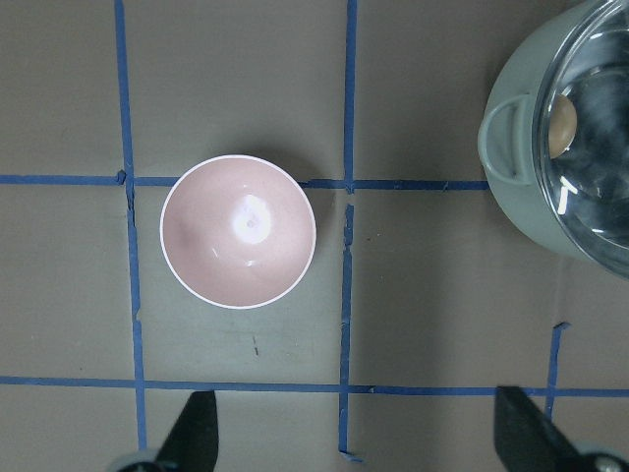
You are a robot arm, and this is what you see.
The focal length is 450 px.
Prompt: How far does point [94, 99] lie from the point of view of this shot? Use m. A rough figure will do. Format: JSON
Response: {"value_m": 0.48}

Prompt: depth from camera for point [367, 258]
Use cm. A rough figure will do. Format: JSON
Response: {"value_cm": 50}

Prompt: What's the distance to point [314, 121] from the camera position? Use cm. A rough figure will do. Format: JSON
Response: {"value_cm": 48}

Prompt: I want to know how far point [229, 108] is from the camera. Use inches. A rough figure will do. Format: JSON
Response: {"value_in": 19}

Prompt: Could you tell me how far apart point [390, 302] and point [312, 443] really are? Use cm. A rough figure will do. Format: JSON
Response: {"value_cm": 20}

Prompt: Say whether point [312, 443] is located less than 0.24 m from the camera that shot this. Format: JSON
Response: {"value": false}

